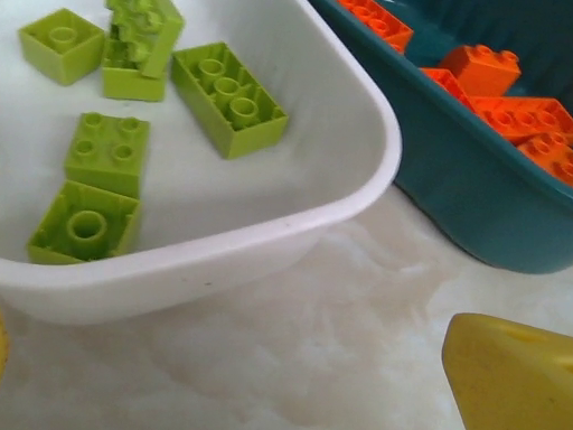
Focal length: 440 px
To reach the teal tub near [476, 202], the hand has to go right.
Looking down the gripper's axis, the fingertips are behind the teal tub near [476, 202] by 8.9 centimeters.
